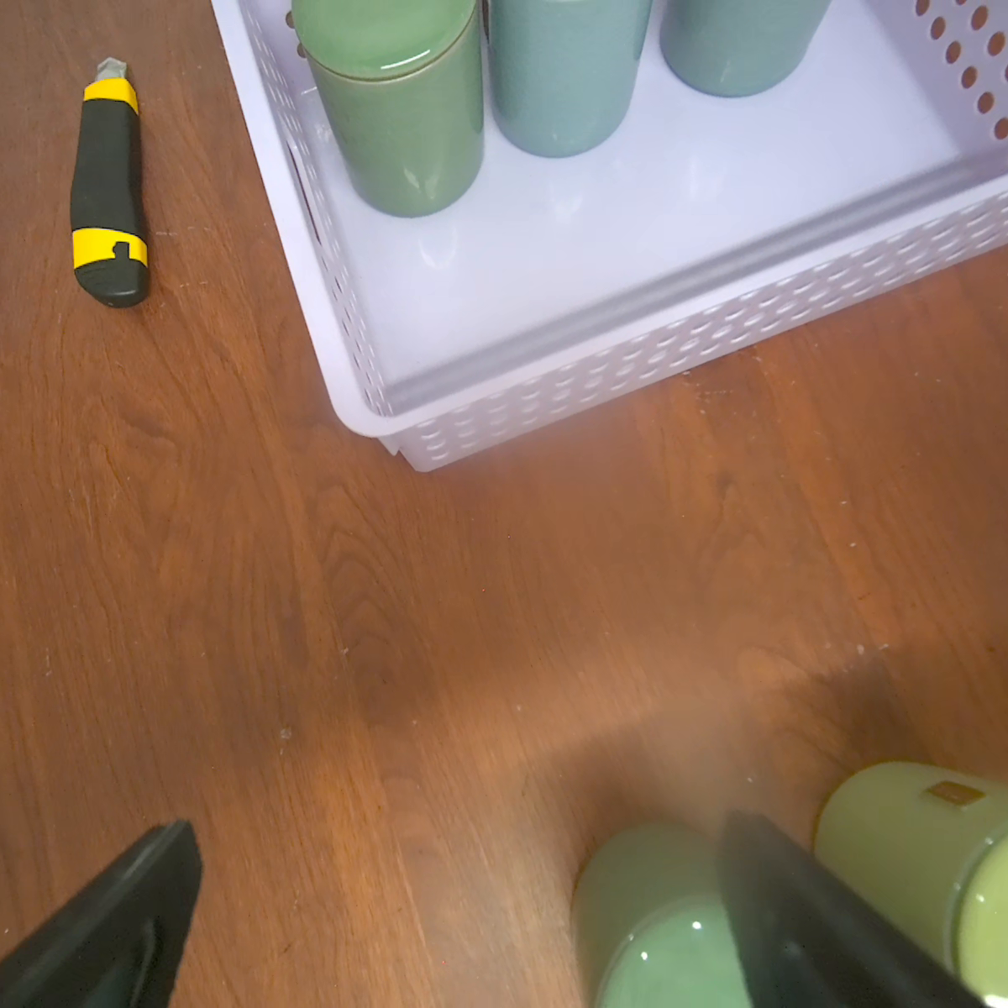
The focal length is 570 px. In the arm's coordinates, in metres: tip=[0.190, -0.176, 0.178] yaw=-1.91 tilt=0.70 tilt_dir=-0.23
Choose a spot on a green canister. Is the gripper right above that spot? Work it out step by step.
Green canister: pixel (646, 916)
Spot straight below the gripper: (498, 718)
Error right in the picture ≈ 0.047 m
Error up in the picture ≈ -0.045 m
Picture right, in the arm's axes = (cos(yaw), sin(yaw)) = (cos(-1.91), sin(-1.91)) = (-0.333, -0.943)
Picture up, in the arm's axes = (-sin(yaw), cos(yaw)) = (0.943, -0.333)
Move = error right × picture right + error up × picture up = 0.047 × (-0.333, -0.943) + (-0.045) × (0.943, -0.333) = (-0.058, -0.029) m
Target = tip + move = (0.190, -0.176) + (-0.058, -0.029) = (0.132, -0.205) m
Length of the move = √((-0.058)² + (-0.029)²) = 0.065 m
Lined up (within 0.02 m)? 0.065 ≥ 0.02, so no
